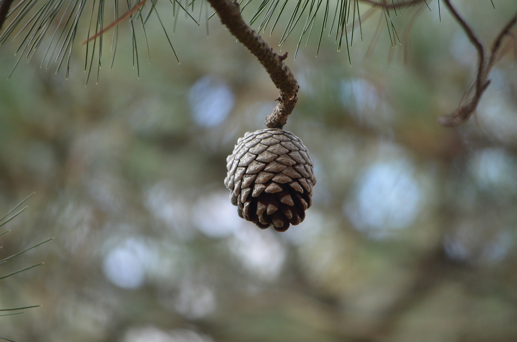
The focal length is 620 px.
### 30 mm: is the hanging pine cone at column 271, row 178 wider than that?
Yes

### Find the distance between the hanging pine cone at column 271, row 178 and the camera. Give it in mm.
Approximately 376 mm

